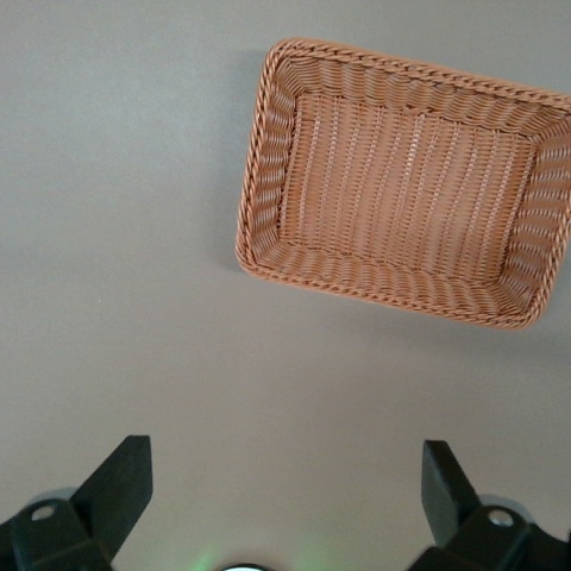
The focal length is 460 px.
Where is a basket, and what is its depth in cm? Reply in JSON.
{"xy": [412, 184], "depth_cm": 53.2}
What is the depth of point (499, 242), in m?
0.544
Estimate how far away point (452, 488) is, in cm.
11.9
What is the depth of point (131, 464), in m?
0.136
